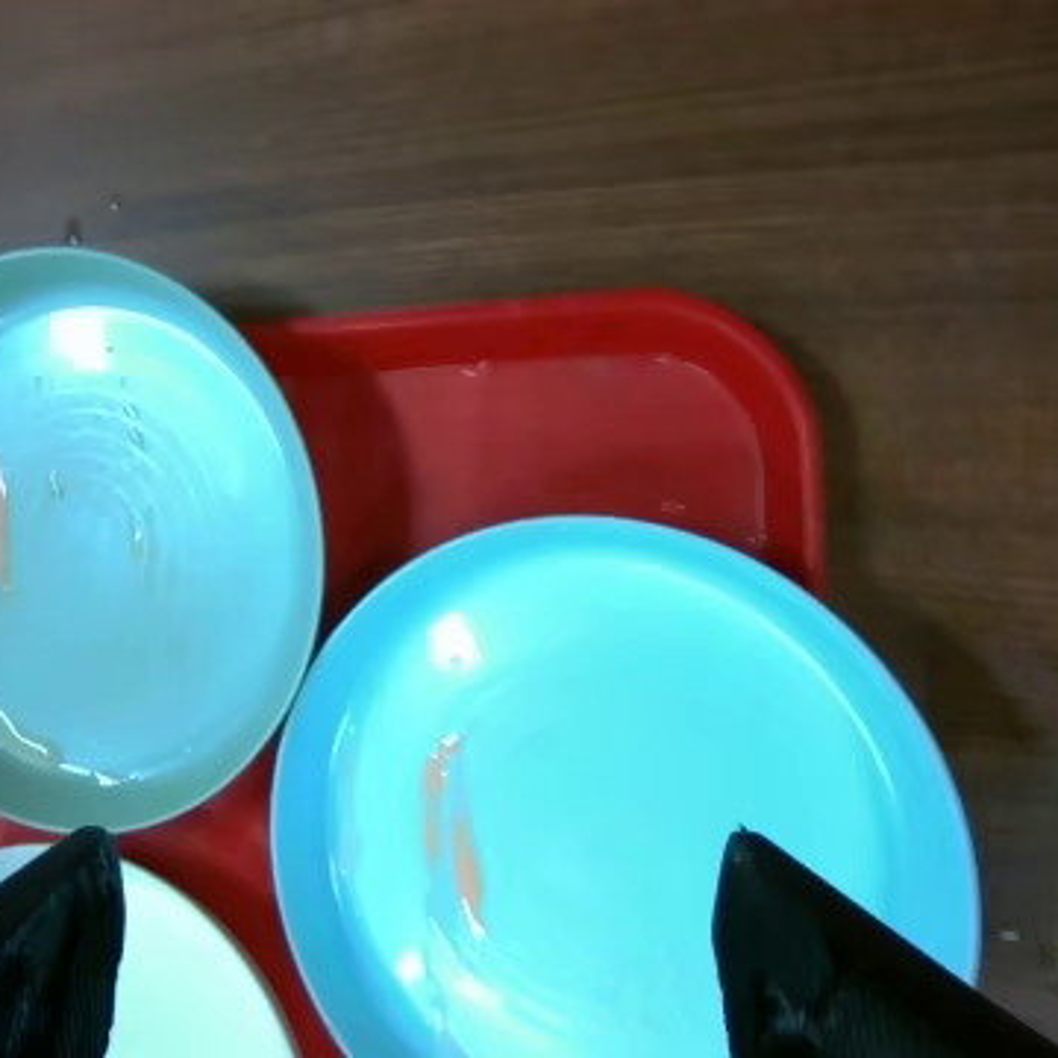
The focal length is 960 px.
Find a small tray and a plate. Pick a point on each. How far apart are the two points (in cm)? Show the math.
Small tray: pixel (495, 412), depth ≈ 28.7 cm
Plate: pixel (592, 700), depth ≈ 26.9 cm
Difference across the image ≈ 8.7 cm
Depth difference = 28.7 - 26.9 = 1.8 cm
Straight-line distance = √(difference across the image² + depth difference²) = √(8.7² + 1.8²) = 8.9 cm
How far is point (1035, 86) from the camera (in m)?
0.251
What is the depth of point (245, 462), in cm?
29.5
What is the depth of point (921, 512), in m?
0.255
